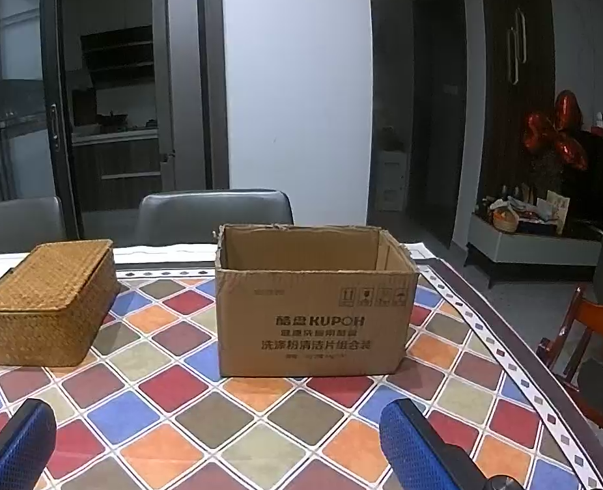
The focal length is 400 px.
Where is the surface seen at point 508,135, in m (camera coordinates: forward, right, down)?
(2.468, 1.469, -0.777)

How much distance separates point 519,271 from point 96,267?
2.73 metres

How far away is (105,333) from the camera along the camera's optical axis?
0.54m

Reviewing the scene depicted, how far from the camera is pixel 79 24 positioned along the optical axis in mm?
2882

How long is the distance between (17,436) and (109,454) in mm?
334

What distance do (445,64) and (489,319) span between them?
9.754ft

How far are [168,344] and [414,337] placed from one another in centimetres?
36.5

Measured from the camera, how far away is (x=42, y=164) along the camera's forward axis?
1540 millimetres

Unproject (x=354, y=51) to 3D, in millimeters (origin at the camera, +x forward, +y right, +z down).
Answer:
(1489, 246, -783)

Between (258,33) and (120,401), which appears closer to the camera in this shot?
(120,401)

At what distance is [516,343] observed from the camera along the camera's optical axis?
1.891 ft

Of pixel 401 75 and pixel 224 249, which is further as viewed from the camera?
pixel 401 75

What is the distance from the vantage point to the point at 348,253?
0.58m

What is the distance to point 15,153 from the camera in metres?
1.49

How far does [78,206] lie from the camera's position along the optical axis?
5.479 feet

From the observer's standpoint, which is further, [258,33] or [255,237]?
[258,33]

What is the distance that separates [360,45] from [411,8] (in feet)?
8.05

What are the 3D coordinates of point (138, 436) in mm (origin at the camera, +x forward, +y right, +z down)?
(365, -168, 204)

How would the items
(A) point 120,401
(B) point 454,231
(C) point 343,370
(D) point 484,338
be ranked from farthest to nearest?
(B) point 454,231 → (D) point 484,338 → (C) point 343,370 → (A) point 120,401

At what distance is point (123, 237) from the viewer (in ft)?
9.17

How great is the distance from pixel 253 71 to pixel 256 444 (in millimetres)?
1404

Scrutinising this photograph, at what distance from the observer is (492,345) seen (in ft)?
1.89

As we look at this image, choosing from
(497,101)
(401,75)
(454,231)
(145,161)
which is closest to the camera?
(497,101)
